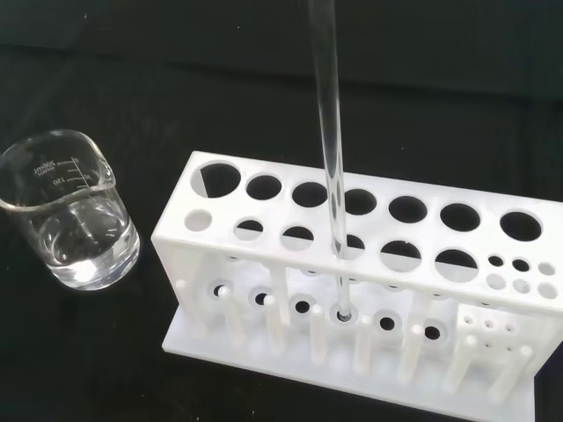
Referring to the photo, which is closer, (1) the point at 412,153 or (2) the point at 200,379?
(2) the point at 200,379

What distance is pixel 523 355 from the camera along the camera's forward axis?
0.271 m

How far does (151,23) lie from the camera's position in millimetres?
595

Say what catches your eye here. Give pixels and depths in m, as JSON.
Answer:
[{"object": "rod", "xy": [330, 132], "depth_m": 0.209}, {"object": "rack", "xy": [352, 265], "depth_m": 0.284}]

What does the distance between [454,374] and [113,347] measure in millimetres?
217

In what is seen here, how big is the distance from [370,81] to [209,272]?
0.826ft

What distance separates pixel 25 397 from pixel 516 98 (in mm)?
453

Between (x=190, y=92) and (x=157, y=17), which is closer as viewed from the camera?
(x=190, y=92)

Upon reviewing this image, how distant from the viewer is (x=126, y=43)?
22.64 inches

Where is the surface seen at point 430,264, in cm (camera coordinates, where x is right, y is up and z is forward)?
(7.6, -2.7, 28.1)

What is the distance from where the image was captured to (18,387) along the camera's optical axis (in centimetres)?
34.8

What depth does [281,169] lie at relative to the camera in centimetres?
33.0

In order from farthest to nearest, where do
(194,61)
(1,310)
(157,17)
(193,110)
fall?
(157,17) > (194,61) > (193,110) > (1,310)

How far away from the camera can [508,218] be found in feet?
0.995

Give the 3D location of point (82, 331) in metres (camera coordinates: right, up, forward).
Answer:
(-0.137, -0.082, 0.369)

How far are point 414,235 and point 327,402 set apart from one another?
0.118m

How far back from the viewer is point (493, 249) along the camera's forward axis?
28.5 centimetres

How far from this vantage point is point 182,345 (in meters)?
0.352
